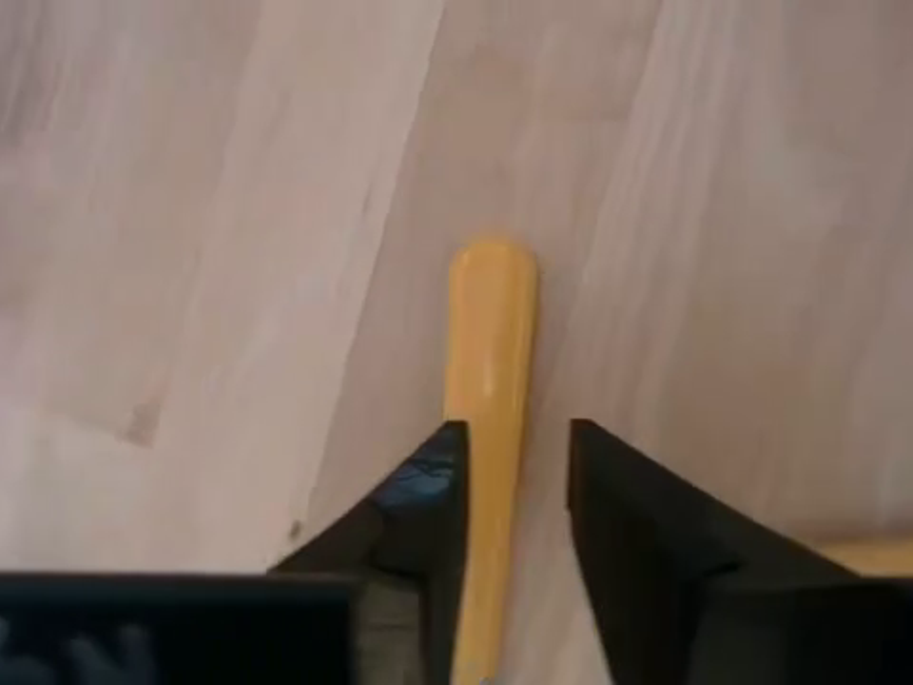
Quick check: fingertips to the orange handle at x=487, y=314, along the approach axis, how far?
1.0 inches

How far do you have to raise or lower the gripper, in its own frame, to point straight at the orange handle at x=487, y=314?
up 0.7 inches

